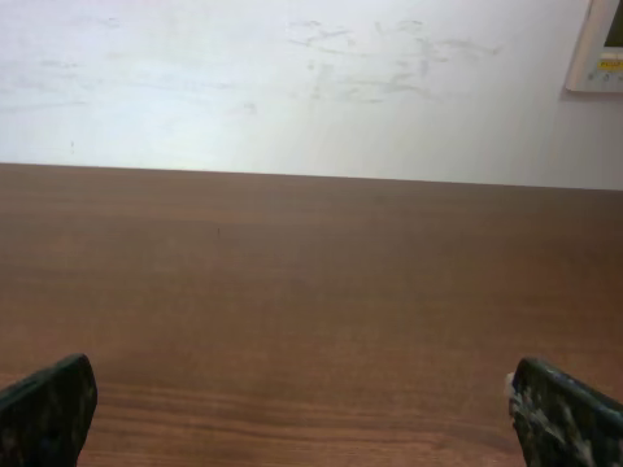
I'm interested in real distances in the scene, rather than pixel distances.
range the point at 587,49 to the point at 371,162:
0.306 m
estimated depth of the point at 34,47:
0.536 m
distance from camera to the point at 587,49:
0.539 m
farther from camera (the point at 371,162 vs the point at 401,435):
the point at 371,162
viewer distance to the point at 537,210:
0.575 m
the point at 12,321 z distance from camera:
0.345 m
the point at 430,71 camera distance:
0.561 m
